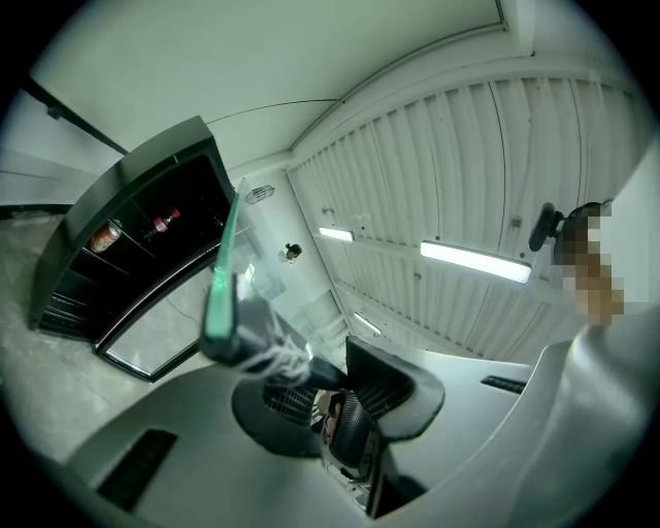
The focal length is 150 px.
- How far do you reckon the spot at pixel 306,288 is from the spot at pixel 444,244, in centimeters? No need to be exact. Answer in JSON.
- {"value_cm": 399}
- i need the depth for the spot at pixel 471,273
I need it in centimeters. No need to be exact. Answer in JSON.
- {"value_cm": 154}
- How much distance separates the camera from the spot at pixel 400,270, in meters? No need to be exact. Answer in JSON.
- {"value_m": 2.61}
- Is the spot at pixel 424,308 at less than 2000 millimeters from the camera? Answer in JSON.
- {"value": false}
